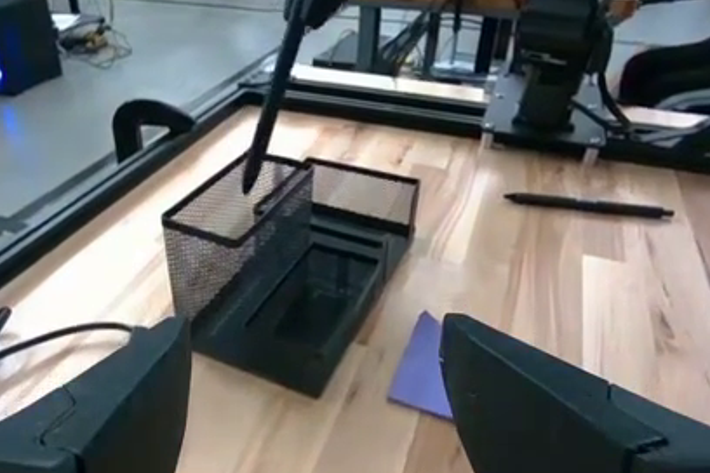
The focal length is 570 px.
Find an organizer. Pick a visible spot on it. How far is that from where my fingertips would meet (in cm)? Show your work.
Where the fingertips would meet: at (327, 344), depth ≈ 11.0 cm
Organizer: at (284, 253), depth ≈ 40.3 cm
Ahead = object depth − fingertip depth = 40.3 − 11.0 = 29.3 cm
Right of the fingertips ≈ -0.3 cm
Down from the fingertips ≈ -1.4 cm
Distance = √(ahead² + right² + down²) = √(29.3² + (-0.3)² + (-1.4)²) = 29.3 cm
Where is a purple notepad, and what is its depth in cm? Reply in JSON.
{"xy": [416, 383], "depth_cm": 35.5}
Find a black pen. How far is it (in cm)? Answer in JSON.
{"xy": [651, 213], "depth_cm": 50.8}
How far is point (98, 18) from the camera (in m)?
4.141
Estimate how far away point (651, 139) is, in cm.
59.0
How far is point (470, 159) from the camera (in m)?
0.617
